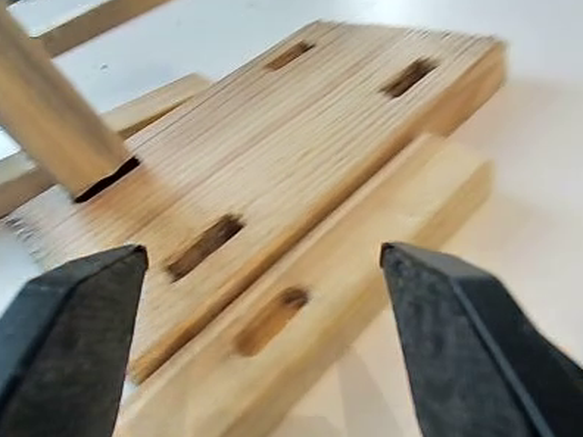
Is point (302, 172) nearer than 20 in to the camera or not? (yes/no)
Yes.

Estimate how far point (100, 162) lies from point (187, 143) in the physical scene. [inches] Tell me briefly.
Somewhere around 1.6 in.

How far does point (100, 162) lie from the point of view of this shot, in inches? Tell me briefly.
8.3 in.

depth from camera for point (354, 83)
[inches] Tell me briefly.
Maybe 8.8 in.

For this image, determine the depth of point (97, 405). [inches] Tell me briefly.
3.0 in.

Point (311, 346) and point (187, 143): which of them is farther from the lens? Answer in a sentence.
It's point (187, 143).

